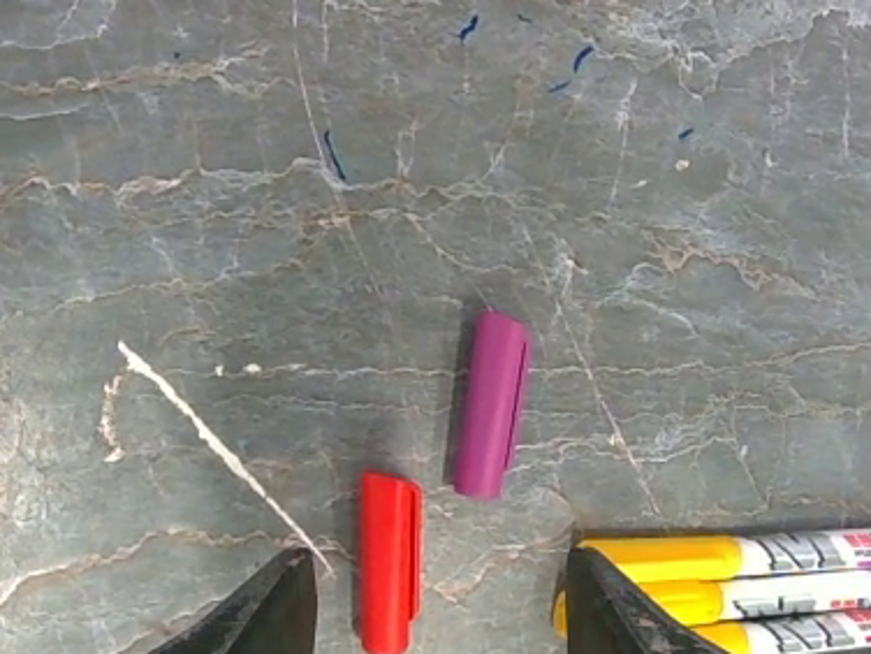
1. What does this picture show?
A gripper is over a grey stone-like surface with a red cap, a purple cap and some markers with yellow ends lying on it.
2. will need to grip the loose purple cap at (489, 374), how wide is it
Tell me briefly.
Looks like 0.5 in.
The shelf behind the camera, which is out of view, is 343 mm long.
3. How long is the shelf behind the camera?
The shelf behind the camera is 343 mm long.
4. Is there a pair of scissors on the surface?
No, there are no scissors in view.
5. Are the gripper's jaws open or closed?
Open
